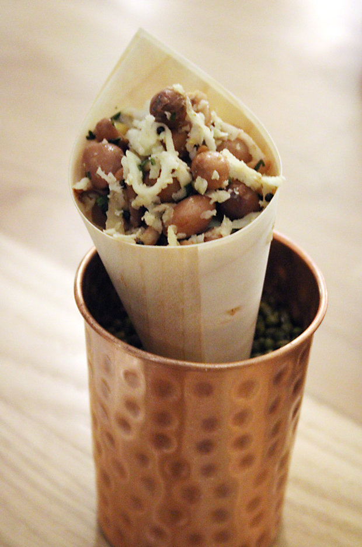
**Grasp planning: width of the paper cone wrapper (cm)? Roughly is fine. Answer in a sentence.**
I'd say 6 centimetres.

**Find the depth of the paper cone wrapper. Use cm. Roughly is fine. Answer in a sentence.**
The depth is 26 centimetres.

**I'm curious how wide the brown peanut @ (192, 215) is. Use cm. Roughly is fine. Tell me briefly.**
The brown peanut @ (192, 215): about 1 centimetre.

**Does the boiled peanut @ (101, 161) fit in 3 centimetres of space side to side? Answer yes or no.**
Yes.

